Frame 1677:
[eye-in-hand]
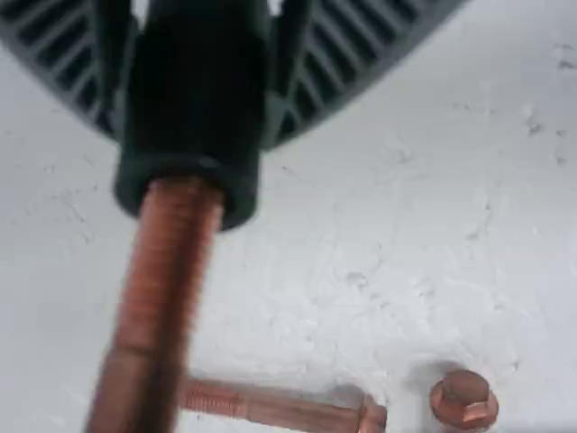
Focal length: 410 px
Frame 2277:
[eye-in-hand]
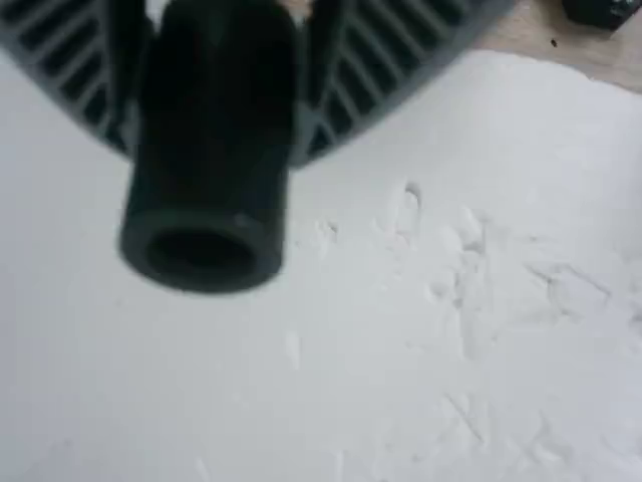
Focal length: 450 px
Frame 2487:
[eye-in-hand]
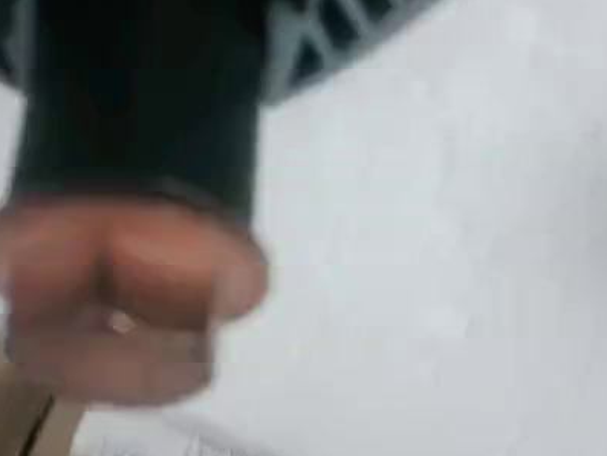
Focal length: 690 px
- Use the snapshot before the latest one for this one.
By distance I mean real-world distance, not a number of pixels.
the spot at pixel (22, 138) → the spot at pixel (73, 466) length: 16.7 cm
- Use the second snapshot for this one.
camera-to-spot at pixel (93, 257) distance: 21.6 cm
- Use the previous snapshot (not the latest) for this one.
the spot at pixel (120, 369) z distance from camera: 22.7 cm
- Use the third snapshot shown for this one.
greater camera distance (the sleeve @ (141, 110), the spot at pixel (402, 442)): The spot at pixel (402, 442)
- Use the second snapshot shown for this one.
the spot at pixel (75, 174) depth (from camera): 20.7 cm
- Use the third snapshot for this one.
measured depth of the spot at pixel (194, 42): 10.6 cm
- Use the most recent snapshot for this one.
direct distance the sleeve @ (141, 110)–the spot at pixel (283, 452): 21.3 cm
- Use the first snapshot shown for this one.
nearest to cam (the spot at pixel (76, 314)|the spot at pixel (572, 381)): The spot at pixel (572, 381)
